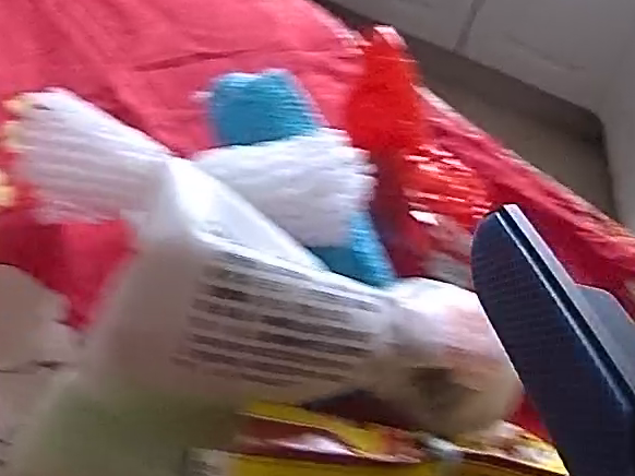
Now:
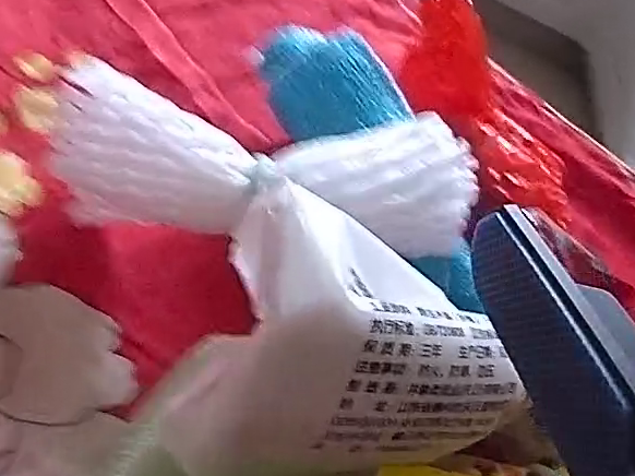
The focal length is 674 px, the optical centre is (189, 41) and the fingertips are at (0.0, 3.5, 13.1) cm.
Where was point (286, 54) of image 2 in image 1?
[226, 90]
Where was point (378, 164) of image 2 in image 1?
[273, 163]
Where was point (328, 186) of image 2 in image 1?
[228, 178]
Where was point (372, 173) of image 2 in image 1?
[267, 170]
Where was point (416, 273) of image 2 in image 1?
[290, 242]
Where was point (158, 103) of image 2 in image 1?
[113, 124]
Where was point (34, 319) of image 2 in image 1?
out of view
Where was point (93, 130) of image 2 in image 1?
[49, 140]
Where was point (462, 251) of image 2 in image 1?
[360, 240]
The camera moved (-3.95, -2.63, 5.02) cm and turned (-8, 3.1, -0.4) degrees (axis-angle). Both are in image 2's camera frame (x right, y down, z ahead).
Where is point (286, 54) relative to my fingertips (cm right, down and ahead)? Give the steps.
In image 1: (226, 90)
Lens distortion: small
With the camera's turn undone = (226, 90) rotated by (8, -3.1, 0.4) degrees = (189, -4)
Disparity in x = 189 - 286 = -97 px
Pixels from centre = 189 - 189 = 0 px
Depth = (focal length * move right - pixels from centre * move ahead) / disparity = (674 * (-3.95) - 0 * 5.02) / (-97) = (-2662.3 - 0) / (-97) = -2662.3 / (-97) = 27.4 cm
Right of the camera = (x - centre x) * depth / focal length = (286 - 189) * 27.4 / 674 = 3.9 cm
Down from the camera = (y - centre y) * depth / focal length = (54 - 41) * 27.4 / 674 = 0.5 cm
From the fingertips = (right, down, depth) - fingertips = (3.9, 0.5, 27.4) - (0.0, 3.5, 13.1) = (3.9, -3.0, 14.3) cm
Between the fingers? no
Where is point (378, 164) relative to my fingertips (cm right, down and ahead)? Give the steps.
In image 1: (273, 163)
Lens distortion: small
With the camera's turn undone = (273, 163) rotated by (8, -3.1, 0.4) degrees = (235, 68)
Disparity in x = 235 - 378 = -143 px
Pixels from centre = 235 - 189 = 46 px
Depth = (focal length * move right - pixels from centre * move ahead) / disparity = (674 * (-3.95) - 46 * 5.02) / (-143) = (-2662.3 - 230.92) / (-143) = -2893.22 / (-143) = 20.2 cm
Right of the camera: about 5.9 cm
Down from the camera: about 3.8 cm
From the fingertips = (right, down, depth) - fingertips = (5.9, 3.8, 20.2) - (0.0, 3.5, 13.1) = (5.9, 0.3, 7.1) cm
Between the fingers? no
